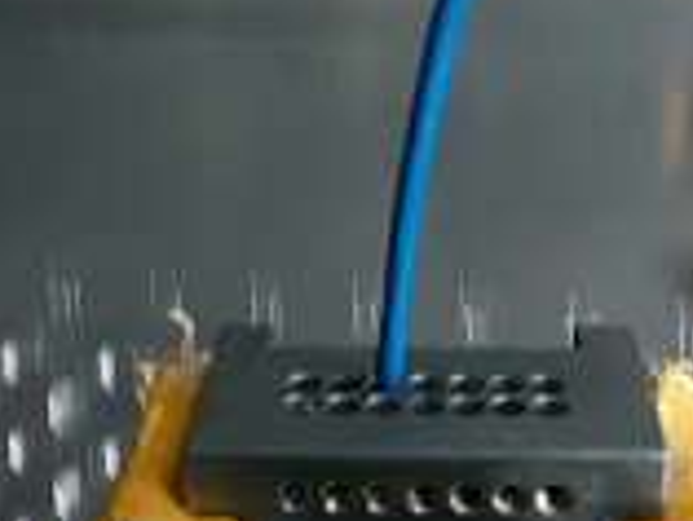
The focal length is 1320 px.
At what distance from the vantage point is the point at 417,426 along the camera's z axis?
0.114 metres

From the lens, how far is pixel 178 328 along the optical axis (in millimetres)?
256

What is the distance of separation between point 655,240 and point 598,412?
0.123 m

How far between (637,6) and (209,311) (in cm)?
9.7

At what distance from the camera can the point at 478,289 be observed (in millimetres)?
242

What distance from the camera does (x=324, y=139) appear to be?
239 millimetres

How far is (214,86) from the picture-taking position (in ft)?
0.787

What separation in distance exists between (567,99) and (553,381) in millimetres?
116

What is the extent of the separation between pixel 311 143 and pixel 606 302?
0.061m

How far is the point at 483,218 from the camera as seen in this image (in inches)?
9.36

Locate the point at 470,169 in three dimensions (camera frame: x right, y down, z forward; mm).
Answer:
(22, -16, 236)

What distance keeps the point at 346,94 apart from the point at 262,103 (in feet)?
0.051

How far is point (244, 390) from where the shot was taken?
0.120m

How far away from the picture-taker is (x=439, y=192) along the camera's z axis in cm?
23.8

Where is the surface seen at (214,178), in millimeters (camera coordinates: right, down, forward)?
(-24, -15, 245)

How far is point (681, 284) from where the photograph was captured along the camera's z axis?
23.4 cm

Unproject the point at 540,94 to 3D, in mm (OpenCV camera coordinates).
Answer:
(34, -29, 229)

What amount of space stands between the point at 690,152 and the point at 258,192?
78mm
